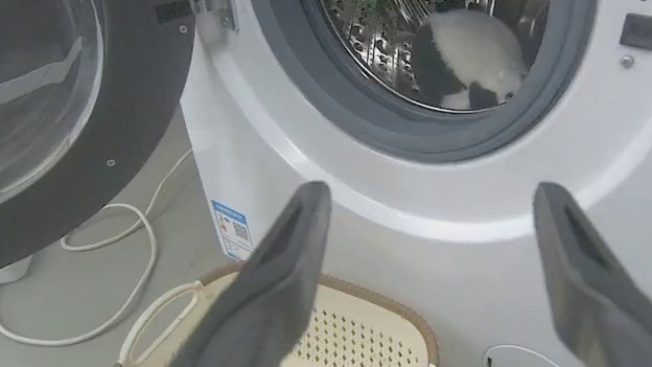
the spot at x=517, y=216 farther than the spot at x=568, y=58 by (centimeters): 10.0
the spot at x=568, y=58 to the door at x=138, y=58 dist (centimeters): 39.1
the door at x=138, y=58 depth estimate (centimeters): 51.7
